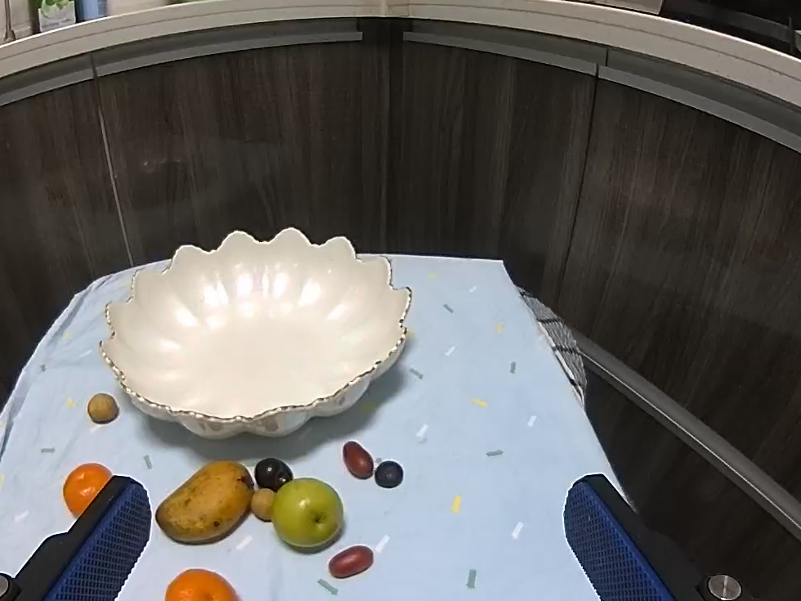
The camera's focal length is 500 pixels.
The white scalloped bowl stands 6.1 cm high.
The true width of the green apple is 4.7 cm.
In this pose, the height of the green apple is 3.9 cm.
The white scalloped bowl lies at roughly 51.0 cm from the camera.
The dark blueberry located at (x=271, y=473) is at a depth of 35.2 cm.
